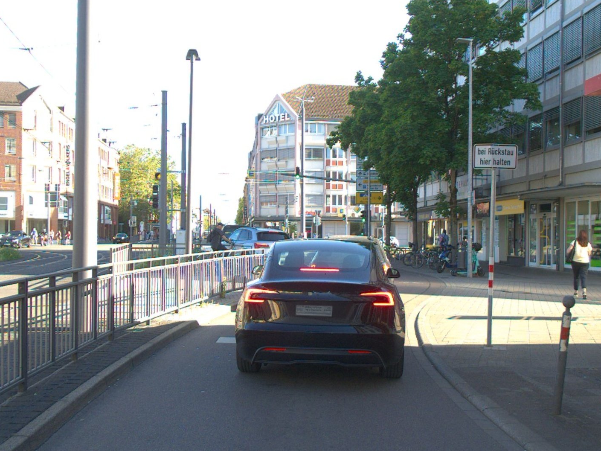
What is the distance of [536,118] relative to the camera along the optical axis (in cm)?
3316

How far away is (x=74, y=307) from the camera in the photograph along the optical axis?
7270 millimetres

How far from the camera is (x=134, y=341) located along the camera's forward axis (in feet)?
28.7

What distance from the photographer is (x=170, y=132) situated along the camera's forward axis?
104 ft

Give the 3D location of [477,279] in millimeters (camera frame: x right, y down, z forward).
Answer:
(6063, 1778, 23923)

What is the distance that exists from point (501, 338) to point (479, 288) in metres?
9.48

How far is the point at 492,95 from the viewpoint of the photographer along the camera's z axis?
27951 mm

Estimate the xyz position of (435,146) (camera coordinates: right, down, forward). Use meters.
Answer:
(5.50, -3.07, 28.25)

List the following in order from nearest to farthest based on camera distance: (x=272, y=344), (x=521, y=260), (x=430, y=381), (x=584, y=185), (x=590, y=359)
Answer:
(x=272, y=344) → (x=430, y=381) → (x=590, y=359) → (x=584, y=185) → (x=521, y=260)

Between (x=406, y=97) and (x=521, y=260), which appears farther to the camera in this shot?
(x=521, y=260)

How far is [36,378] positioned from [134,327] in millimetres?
3595

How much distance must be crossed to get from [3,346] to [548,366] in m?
5.91

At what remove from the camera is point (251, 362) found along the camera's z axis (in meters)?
7.10

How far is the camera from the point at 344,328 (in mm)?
6820

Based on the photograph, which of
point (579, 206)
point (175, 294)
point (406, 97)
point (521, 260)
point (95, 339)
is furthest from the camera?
point (521, 260)

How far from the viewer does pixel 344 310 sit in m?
6.87

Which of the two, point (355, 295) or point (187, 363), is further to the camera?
point (187, 363)

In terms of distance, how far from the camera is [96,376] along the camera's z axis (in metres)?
6.60

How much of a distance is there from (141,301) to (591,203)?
22520 mm

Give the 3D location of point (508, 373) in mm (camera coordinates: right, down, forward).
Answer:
(2250, 1533, 7544)

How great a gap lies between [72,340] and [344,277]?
2871mm

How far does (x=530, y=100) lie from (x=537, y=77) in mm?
5139
